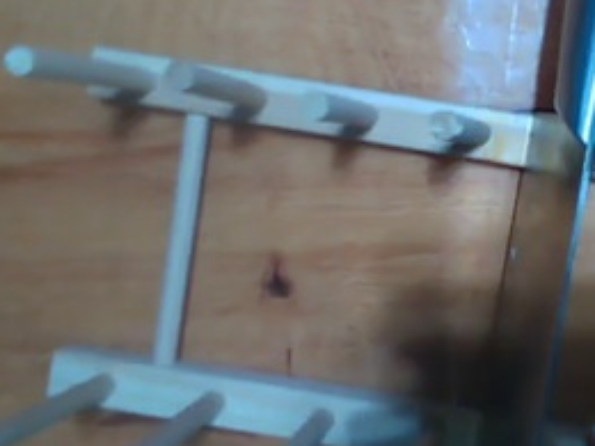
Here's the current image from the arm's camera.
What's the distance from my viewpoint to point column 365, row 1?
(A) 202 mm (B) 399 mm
B
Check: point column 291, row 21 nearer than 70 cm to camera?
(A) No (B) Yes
B
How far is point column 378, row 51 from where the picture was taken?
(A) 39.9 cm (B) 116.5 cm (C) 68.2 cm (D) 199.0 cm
A
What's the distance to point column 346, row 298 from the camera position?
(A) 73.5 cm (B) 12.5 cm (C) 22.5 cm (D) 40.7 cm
D
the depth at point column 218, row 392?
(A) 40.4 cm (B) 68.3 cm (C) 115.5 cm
A
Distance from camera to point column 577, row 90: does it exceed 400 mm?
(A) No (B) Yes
A
